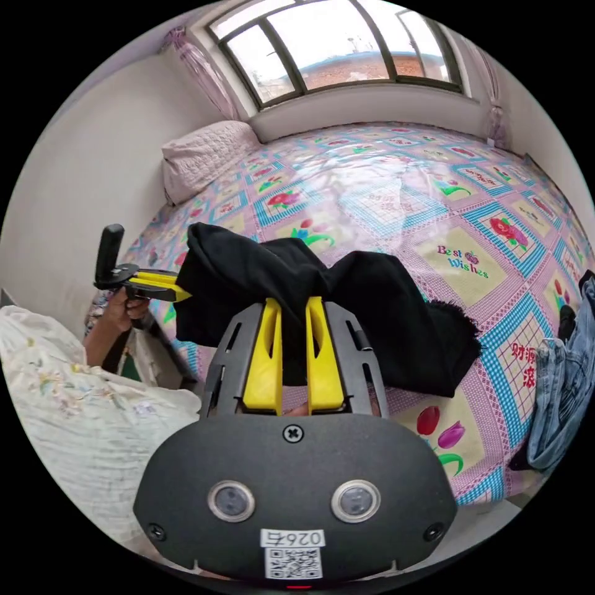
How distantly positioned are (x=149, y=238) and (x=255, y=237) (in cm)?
189.4

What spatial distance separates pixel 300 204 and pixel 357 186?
251 millimetres

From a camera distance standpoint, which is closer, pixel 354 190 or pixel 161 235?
pixel 354 190

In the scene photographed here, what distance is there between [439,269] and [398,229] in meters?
0.17

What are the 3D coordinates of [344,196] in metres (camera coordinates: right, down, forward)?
(0.177, -0.409, 0.589)

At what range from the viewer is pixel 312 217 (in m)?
0.58

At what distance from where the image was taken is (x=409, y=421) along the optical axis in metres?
0.23

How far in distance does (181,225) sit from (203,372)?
1249 mm

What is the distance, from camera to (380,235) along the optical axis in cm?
44.8

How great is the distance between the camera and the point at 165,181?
1.37 m

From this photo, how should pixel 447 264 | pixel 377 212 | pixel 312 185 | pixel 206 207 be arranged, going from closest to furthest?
pixel 447 264
pixel 377 212
pixel 312 185
pixel 206 207

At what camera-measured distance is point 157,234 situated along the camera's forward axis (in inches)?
54.49

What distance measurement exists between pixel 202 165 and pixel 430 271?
2.17 metres

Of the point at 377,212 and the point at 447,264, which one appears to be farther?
the point at 377,212

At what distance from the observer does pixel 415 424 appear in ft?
0.74

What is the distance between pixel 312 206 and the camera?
61.7 centimetres

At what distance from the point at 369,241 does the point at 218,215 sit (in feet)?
2.90

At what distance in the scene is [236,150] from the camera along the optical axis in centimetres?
152.5

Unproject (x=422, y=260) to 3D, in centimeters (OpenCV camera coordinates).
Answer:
(31.1, -10.9, 36.9)

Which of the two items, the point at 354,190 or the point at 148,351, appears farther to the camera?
the point at 148,351

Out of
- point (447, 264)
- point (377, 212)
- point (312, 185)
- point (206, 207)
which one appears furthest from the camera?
point (206, 207)

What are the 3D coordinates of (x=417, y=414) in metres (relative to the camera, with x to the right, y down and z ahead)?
(0.214, 0.200, 0.234)

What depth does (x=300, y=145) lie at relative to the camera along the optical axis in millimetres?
1170
